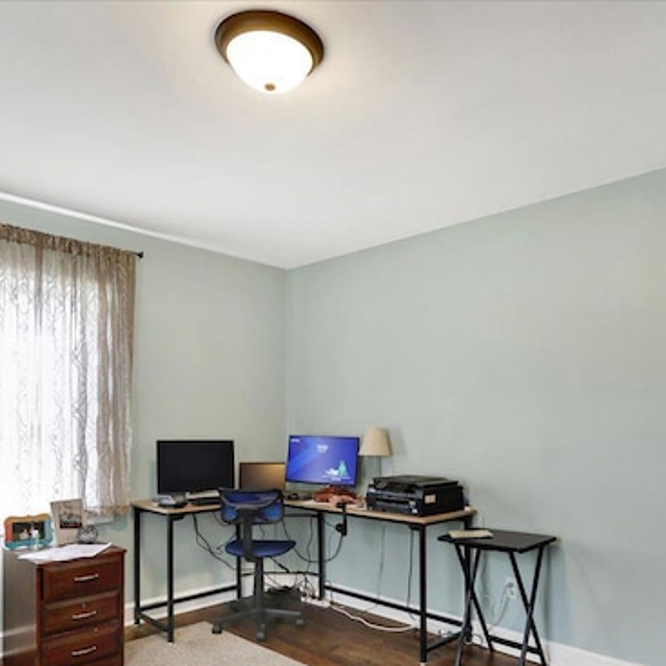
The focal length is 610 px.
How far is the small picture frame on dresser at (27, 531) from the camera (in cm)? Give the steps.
Opposite edges: (3, 532), (52, 532)
True size ≈ 26.4 cm
Size in the image = 52 - 3 = 49 px
Distance from the camera = focal length × true size / size in the image = 610 × 26.4 / 49 = 328.7 cm
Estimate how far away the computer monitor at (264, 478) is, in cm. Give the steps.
Opposite edges: (238, 476), (285, 476)
True size ≈ 33.9 cm
Size in the image = 285 - 238 = 47 px
Distance from the camera = focal length × true size / size in the image = 610 × 33.9 / 47 = 440.0 cm
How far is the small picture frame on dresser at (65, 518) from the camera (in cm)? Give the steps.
Opposite edges: (68, 499), (68, 544)
True size ≈ 24.9 cm
Size in the image = 544 - 499 = 45 px
Distance from the camera = focal length × true size / size in the image = 610 × 24.9 / 45 = 337.5 cm
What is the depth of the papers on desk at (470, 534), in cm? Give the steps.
Opposite edges: (448, 534), (493, 533)
True size ≈ 24.4 cm
Size in the image = √((493 - 448)² + (534 - 533)²) = 45 px
Distance from the camera = focal length × true size / size in the image = 610 × 24.4 / 45 = 330.8 cm
